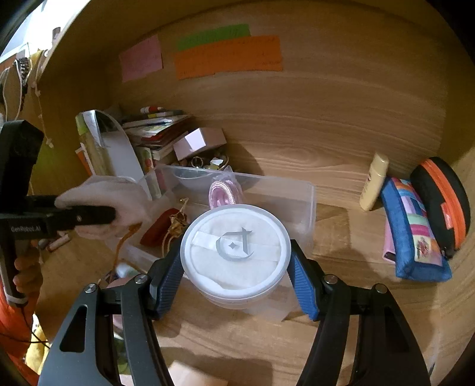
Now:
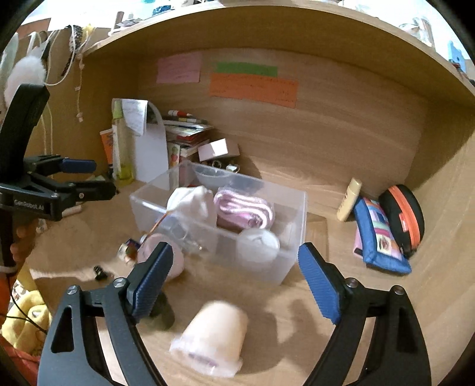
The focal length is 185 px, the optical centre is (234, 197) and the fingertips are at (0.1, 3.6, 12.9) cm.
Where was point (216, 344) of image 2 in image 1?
out of view
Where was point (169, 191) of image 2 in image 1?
[152, 202]
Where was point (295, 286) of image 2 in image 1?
[299, 321]
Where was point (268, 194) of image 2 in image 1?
[265, 189]
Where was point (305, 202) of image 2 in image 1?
[313, 195]
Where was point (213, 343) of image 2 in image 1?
out of view
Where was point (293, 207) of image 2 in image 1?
[299, 203]
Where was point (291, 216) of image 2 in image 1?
[298, 217]
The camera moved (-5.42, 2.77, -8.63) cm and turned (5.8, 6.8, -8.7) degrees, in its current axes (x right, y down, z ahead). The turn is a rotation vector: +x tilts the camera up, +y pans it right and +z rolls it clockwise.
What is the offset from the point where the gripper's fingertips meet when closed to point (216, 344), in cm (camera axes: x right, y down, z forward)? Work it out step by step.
Same point in image 1: out of view, so can't triangulate
Depth by eye ~ 11.2 cm
Right of the camera ~ -1.4 cm
Down from the camera ~ 11.7 cm
From the fingertips = (right, down, depth) - fingertips = (-1.4, 11.7, 11.2) - (0.1, 3.6, 12.9) = (-1.5, 8.1, -1.7) cm
If I closed now, would that point be between the fingertips? no
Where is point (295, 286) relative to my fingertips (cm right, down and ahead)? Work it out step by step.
Same point in image 1: (299, 321)
Lens distortion: too large to triangulate
Depth by eye ~ 23.4 cm
Right of the camera ~ 8.7 cm
Down from the camera ~ 12.8 cm
From the fingertips = (right, down, depth) - fingertips = (8.7, 12.8, 23.4) - (0.1, 3.6, 12.9) = (8.6, 9.2, 10.5) cm
If I closed now, would that point be between the fingertips? no
